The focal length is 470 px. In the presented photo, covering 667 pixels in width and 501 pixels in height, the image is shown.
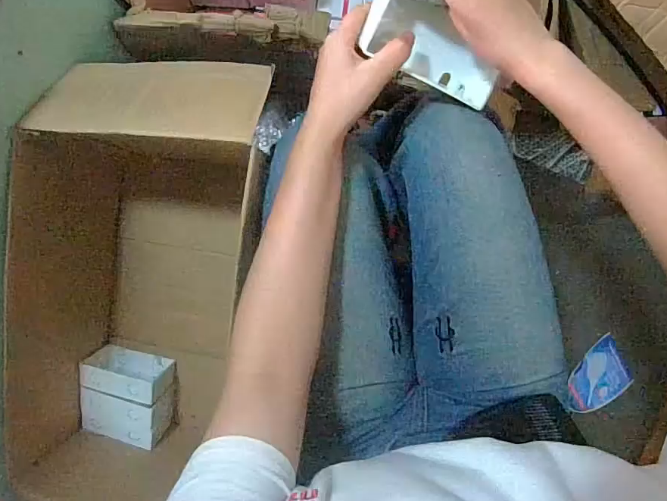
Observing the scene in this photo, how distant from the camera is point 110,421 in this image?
0.65m

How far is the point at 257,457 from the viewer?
28.7cm

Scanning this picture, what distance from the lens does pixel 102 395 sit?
0.65 meters

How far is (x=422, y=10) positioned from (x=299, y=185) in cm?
21.2

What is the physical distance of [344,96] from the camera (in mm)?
379

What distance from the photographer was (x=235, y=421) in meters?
0.33

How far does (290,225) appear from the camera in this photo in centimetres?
38.0

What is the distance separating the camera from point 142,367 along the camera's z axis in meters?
0.70

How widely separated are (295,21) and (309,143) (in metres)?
0.29

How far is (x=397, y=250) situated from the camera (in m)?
0.50

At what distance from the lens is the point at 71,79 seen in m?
0.48

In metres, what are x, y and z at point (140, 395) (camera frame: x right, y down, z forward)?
(-0.288, 0.226, 0.645)

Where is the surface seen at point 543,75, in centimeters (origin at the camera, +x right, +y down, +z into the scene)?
(16.7, -13.1, 31.7)

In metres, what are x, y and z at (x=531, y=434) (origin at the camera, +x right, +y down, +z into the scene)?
(0.214, 0.192, 0.434)
